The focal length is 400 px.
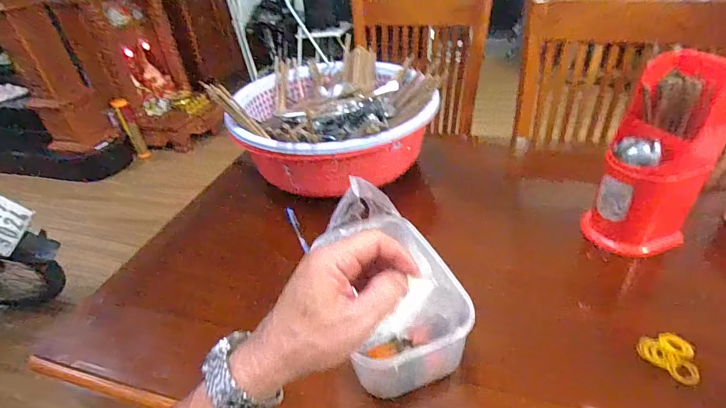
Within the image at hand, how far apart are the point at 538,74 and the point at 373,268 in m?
0.933

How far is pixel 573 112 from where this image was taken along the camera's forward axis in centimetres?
103.7

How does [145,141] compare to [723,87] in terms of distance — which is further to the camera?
[145,141]

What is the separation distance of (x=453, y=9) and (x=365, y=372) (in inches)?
42.41

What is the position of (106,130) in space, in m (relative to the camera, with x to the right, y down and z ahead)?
(-1.533, -0.438, 2.363)

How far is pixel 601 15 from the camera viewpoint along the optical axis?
900 mm

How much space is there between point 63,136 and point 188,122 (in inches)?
26.74

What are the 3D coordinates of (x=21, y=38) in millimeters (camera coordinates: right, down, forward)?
(-1666, -808, 1934)

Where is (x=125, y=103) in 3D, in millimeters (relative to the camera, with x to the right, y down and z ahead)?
(-1384, -585, 2308)

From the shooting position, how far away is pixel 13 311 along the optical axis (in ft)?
5.098

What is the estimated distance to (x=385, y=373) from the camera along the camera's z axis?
1.529 ft

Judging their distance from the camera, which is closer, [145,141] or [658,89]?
[658,89]

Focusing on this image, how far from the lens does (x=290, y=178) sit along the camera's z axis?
0.797 m

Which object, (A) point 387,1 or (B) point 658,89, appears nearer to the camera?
(B) point 658,89

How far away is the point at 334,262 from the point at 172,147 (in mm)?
2706

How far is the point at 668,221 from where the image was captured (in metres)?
0.604

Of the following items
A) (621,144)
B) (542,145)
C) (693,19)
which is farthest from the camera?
(542,145)

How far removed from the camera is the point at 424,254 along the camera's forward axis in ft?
1.709

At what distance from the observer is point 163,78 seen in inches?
100.69

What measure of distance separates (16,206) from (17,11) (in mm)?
1273

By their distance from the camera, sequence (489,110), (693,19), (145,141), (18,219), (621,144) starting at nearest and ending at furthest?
1. (621,144)
2. (693,19)
3. (18,219)
4. (489,110)
5. (145,141)

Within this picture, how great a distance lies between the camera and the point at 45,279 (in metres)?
1.487

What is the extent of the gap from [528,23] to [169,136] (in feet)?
7.653
